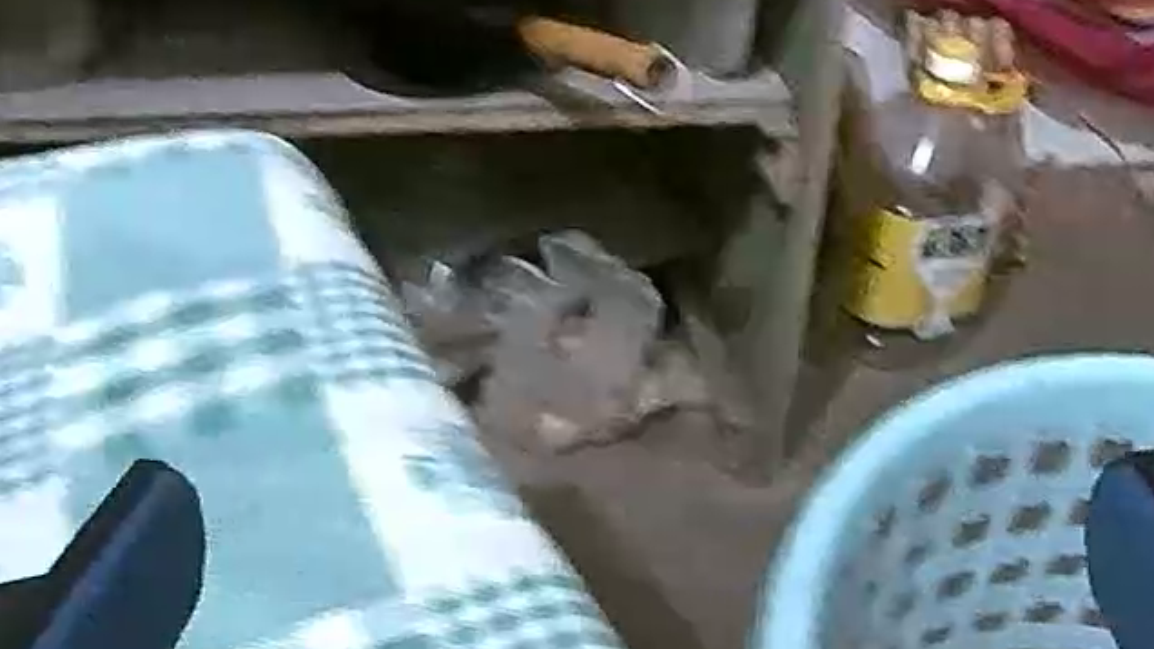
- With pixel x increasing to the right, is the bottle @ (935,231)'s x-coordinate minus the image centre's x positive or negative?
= positive
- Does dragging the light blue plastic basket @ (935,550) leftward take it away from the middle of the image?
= no
